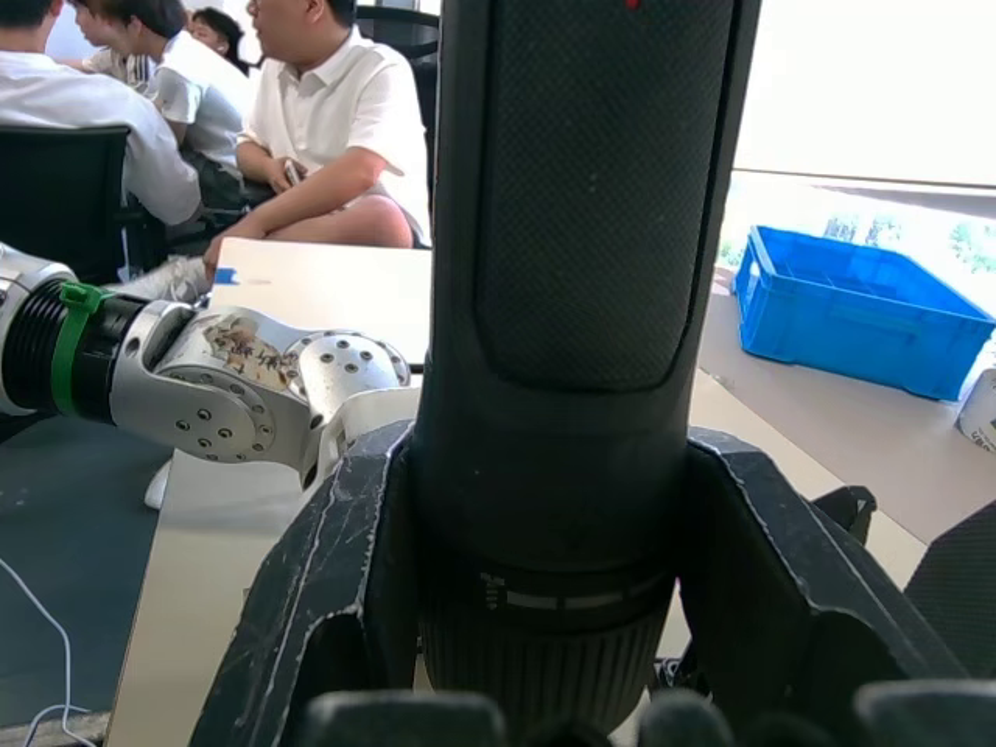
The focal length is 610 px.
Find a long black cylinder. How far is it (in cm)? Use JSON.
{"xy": [589, 112], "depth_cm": 5.8}
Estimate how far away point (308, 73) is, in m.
1.145
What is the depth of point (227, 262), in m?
0.602
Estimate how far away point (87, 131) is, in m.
1.007
